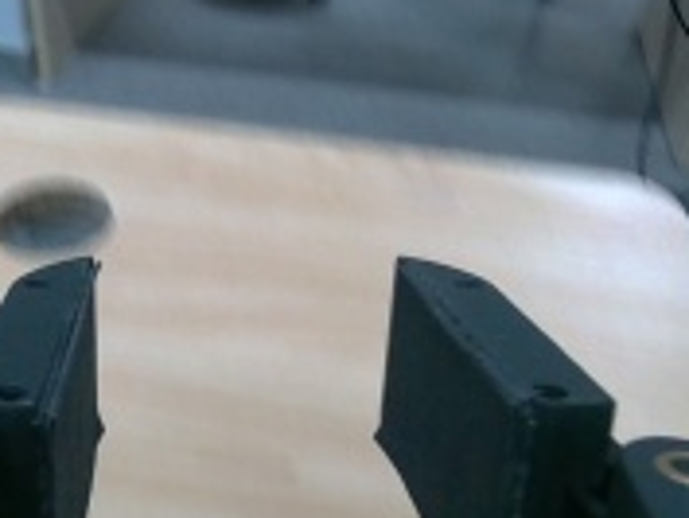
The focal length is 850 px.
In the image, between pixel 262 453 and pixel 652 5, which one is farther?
pixel 652 5

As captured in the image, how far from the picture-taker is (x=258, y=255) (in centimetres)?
32.5

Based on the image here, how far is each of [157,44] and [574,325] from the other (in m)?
1.59

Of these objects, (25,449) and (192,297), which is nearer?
(25,449)

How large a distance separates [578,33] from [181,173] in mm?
1730

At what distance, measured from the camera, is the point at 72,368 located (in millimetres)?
77

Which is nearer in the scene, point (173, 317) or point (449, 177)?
point (173, 317)

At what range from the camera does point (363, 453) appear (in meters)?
0.26

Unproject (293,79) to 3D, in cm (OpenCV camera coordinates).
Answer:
(-10.4, -35.1, 168.0)

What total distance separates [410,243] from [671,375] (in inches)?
3.92

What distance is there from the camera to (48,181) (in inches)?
13.70

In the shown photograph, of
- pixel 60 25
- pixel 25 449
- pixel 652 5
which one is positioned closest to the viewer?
pixel 25 449

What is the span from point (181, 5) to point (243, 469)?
180.2cm

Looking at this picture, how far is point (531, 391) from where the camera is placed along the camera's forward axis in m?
0.08

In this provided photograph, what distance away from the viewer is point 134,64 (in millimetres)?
1687

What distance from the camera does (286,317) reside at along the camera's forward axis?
301 mm

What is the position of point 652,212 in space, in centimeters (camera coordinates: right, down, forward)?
(12.1, -1.9, 37.3)

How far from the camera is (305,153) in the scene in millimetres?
383

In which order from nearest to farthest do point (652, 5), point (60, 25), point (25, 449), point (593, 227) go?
point (25, 449), point (593, 227), point (60, 25), point (652, 5)

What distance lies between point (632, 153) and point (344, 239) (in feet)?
4.41

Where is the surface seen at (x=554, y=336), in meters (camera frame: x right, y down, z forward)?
(0.070, 0.027, 0.310)

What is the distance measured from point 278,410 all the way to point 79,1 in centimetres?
162.8

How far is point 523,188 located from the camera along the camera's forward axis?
14.88 inches
